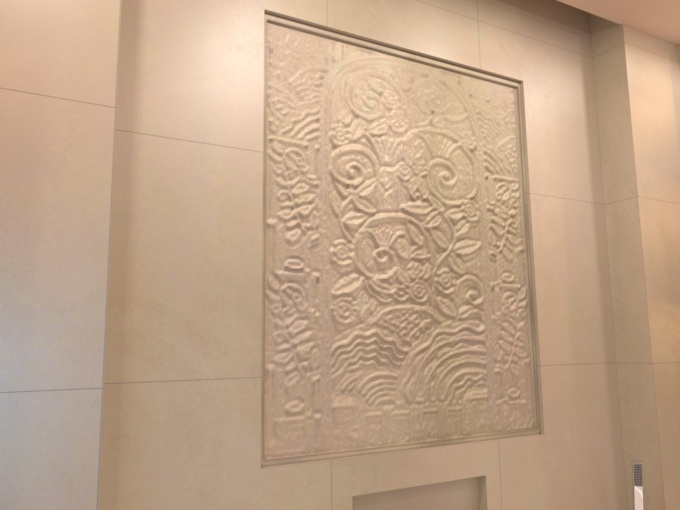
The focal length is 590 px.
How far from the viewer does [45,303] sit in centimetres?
125

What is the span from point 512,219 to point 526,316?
1.19ft

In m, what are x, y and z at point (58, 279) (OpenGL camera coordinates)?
(-0.61, -0.05, -1.27)

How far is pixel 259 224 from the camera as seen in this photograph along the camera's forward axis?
1670 mm

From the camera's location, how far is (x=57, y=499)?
121 centimetres

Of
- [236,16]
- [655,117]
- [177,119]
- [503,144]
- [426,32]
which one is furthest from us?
[655,117]

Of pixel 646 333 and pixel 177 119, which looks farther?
pixel 646 333

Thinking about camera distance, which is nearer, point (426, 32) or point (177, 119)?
point (177, 119)

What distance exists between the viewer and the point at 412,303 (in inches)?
76.0

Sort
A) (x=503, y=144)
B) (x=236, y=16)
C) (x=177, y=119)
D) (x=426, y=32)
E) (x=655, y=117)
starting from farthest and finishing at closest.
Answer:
(x=655, y=117) → (x=503, y=144) → (x=426, y=32) → (x=236, y=16) → (x=177, y=119)

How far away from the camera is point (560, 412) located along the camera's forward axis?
2145 mm

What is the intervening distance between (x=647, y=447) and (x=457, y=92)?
1.49 metres

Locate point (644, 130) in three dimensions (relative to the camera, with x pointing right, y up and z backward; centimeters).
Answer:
(123, 50, -237)

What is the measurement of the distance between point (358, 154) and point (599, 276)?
3.76 ft

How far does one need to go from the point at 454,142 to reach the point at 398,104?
0.26 metres

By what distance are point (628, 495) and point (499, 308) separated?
3.00 ft

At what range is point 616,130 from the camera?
239cm

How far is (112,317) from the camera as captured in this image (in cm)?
145

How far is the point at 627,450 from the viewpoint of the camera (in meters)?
2.27

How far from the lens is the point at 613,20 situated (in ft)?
7.77

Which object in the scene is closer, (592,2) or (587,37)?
(592,2)

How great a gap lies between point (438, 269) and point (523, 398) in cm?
57

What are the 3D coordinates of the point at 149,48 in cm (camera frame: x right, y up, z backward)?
(-51, 55, -158)
